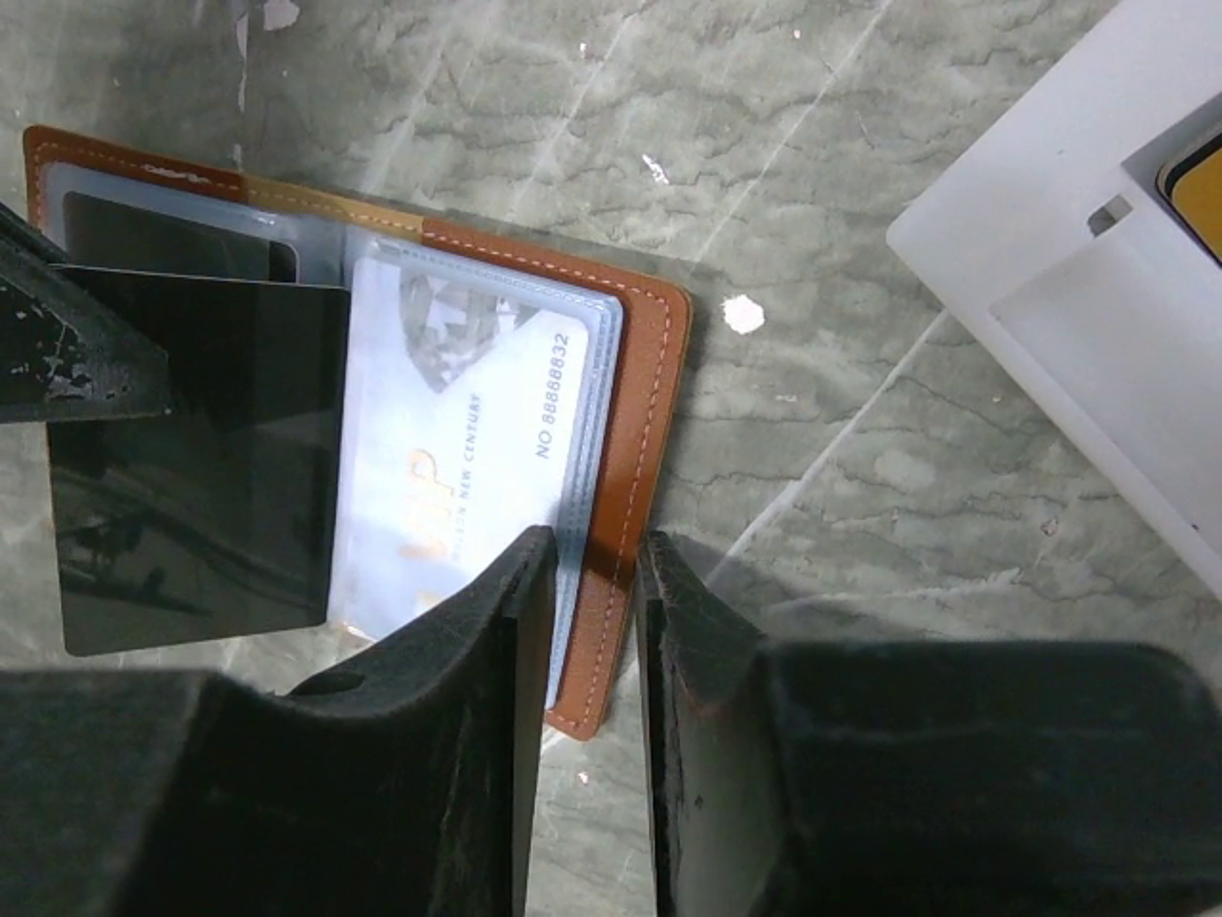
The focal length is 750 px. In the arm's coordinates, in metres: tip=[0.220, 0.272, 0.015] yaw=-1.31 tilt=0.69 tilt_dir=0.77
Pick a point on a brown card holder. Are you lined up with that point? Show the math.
Brown card holder: pixel (652, 339)
Where the gripper would land if lowered straight down: (611, 536)
Offset right in the picture ≈ 0.008 m
Offset up in the picture ≈ 0.040 m
Picture right, in the arm's axes = (cos(yaw), sin(yaw)) = (cos(-1.31), sin(-1.31)) = (0.258, -0.966)
Picture up, in the arm's axes = (-sin(yaw), cos(yaw)) = (0.966, 0.258)
Move = offset right × picture right + offset up × picture up = 0.008 × (0.258, -0.966) + 0.040 × (0.966, 0.258) = (0.041, 0.003) m
Goal = tip + move = (0.220, 0.272) + (0.041, 0.003) = (0.261, 0.275) m
Distance to move = √(0.041² + 0.003²) = 0.041 m
Lined up (within 0.02 m)? 0.041 ≥ 0.02, so no
